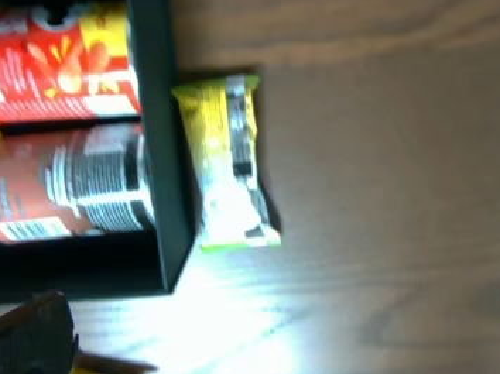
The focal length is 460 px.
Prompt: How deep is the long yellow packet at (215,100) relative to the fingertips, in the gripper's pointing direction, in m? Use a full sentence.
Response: In the gripper's forward direction, the gap from the tips to the long yellow packet at (215,100) measures 0.215 m.

